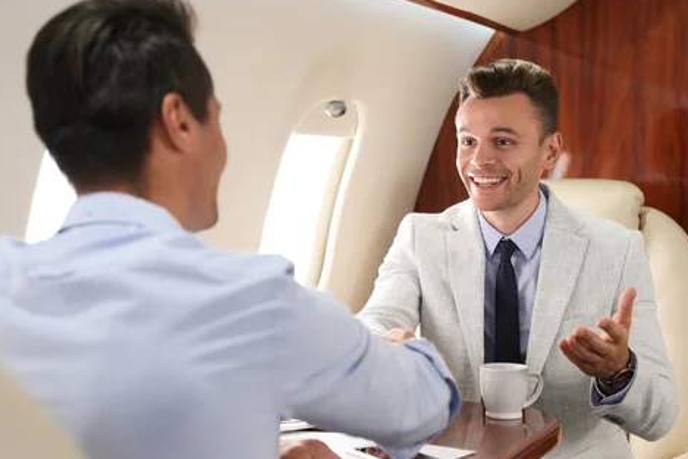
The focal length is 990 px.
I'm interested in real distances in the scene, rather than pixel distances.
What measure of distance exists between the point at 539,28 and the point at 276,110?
1.15 metres

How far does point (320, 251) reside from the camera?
3.58 m

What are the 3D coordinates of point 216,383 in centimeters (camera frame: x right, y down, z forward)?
(-14, 17, 108)

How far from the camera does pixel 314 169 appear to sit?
363cm

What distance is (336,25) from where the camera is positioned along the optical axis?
9.88ft

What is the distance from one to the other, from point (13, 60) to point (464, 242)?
1.14 m

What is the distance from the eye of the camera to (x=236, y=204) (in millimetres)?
3012

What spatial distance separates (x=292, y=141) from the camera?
3.65 m

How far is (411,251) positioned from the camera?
2.54 metres

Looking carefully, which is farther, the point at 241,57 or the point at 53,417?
the point at 241,57

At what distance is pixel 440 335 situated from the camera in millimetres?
2405

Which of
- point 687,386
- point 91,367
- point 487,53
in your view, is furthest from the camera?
point 487,53

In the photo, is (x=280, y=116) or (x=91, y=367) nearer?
(x=91, y=367)

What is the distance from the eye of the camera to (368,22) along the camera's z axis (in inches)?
123

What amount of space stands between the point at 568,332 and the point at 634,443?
634mm

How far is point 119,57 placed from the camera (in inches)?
49.9

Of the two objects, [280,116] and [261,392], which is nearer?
[261,392]

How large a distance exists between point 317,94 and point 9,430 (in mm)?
2430

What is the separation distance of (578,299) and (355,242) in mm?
1358

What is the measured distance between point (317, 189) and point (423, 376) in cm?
225

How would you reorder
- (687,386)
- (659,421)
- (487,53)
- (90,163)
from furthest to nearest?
1. (487,53)
2. (687,386)
3. (659,421)
4. (90,163)

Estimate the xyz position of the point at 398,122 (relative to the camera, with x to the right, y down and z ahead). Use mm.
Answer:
(193, -382, 3560)

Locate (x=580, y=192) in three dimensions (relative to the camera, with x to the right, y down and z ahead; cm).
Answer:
(72, -11, 305)
